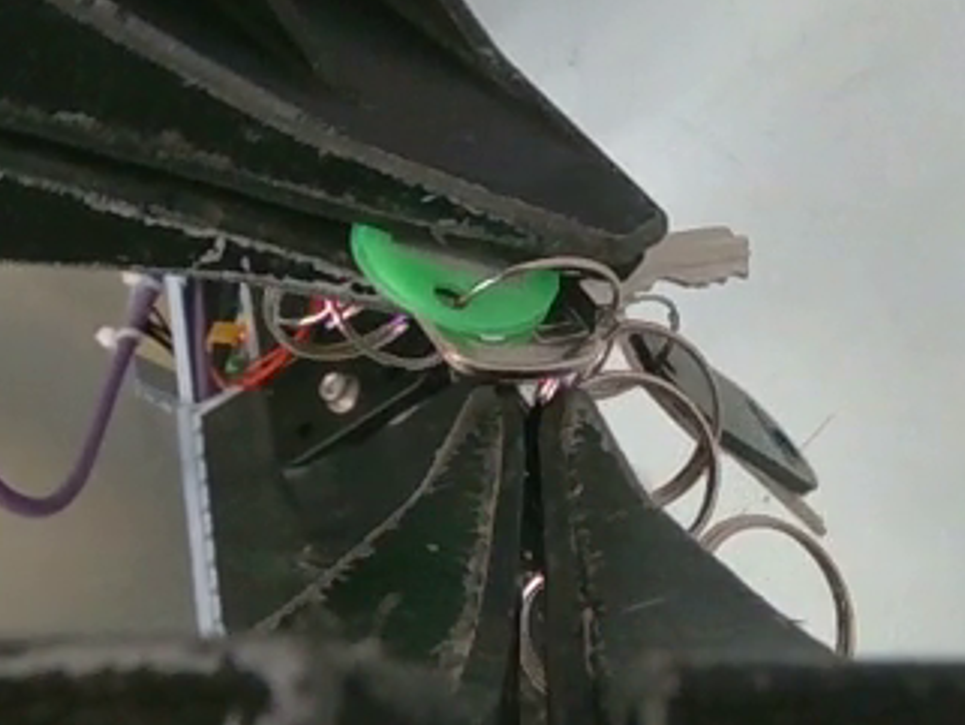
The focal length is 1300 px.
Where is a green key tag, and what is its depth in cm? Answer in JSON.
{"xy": [422, 281], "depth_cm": 13.1}
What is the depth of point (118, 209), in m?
0.125
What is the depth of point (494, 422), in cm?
12.6
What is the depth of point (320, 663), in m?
0.034
